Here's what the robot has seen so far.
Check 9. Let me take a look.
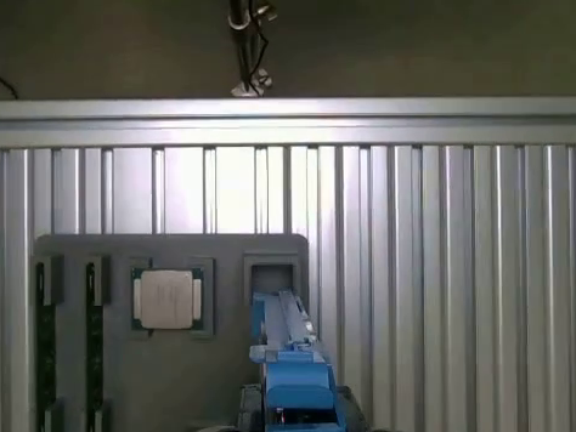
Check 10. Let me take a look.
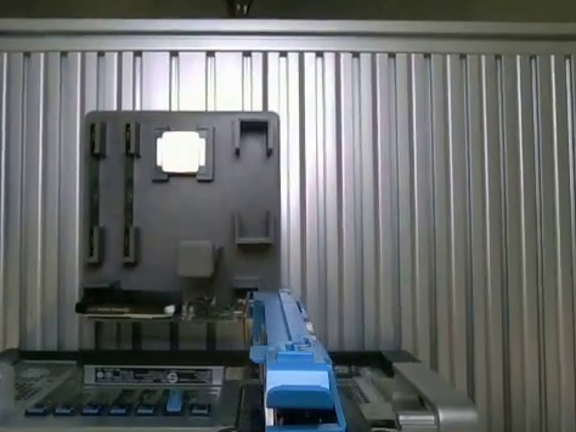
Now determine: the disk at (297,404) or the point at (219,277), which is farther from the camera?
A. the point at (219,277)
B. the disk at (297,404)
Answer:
A.
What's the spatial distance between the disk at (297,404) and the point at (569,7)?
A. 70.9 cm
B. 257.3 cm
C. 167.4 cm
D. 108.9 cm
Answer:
C.
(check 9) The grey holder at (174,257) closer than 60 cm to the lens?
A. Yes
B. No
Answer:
A.
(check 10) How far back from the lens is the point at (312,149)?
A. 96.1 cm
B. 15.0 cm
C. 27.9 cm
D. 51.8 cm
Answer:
D.
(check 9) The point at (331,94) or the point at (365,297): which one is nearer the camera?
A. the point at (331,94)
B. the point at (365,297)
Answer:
B.
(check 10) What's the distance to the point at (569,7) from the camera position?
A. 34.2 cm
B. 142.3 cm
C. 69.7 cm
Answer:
B.
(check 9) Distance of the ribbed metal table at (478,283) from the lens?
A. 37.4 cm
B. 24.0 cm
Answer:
A.
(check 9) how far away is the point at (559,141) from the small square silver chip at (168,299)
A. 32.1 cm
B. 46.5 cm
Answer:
A.
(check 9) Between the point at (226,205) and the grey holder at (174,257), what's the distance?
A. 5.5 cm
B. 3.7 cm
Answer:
A.
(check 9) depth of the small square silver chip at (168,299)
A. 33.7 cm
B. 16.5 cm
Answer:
A.
